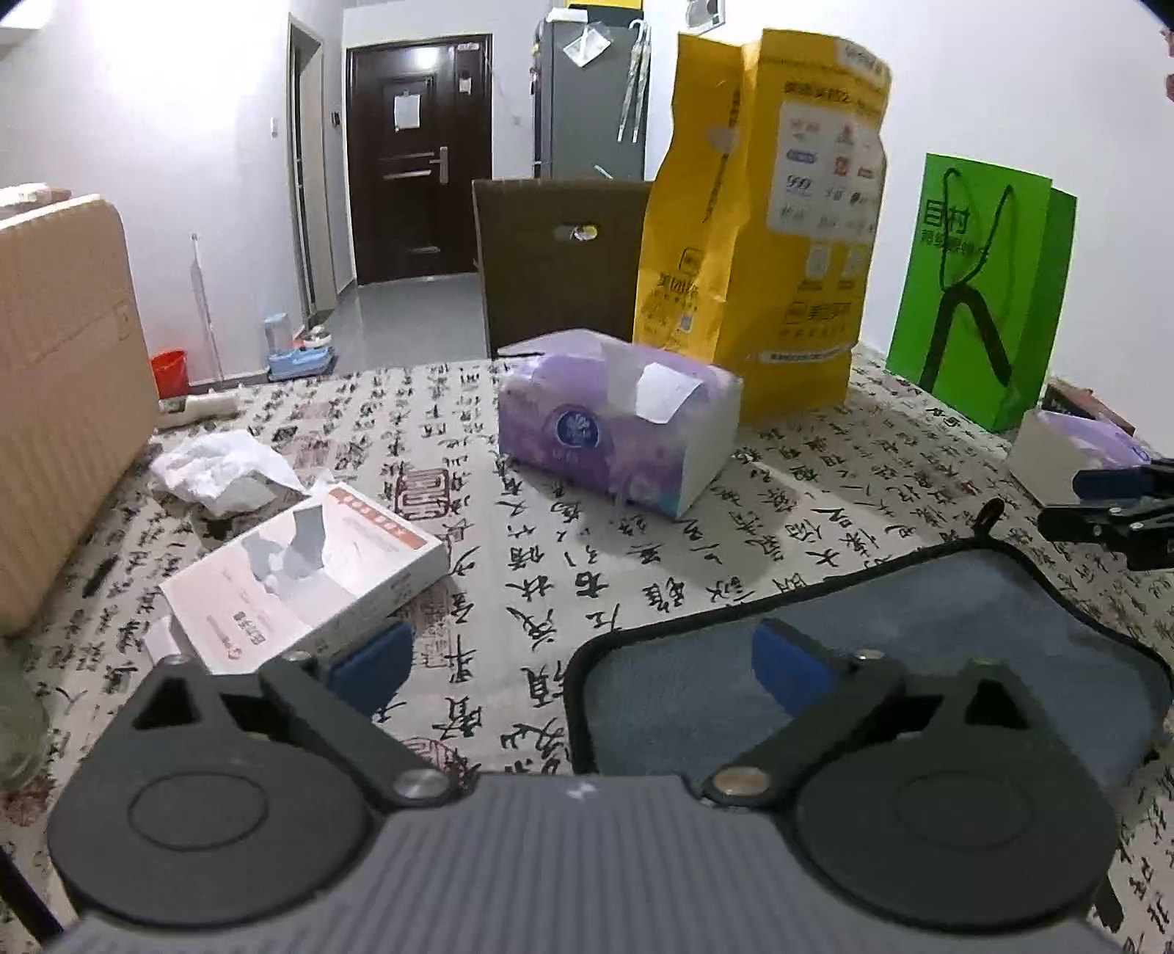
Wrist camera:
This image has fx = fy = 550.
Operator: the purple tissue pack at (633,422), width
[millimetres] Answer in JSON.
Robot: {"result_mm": 90}
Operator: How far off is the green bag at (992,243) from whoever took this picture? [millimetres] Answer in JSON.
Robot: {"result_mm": 389}
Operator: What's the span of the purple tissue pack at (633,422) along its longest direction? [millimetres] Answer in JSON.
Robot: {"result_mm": 156}
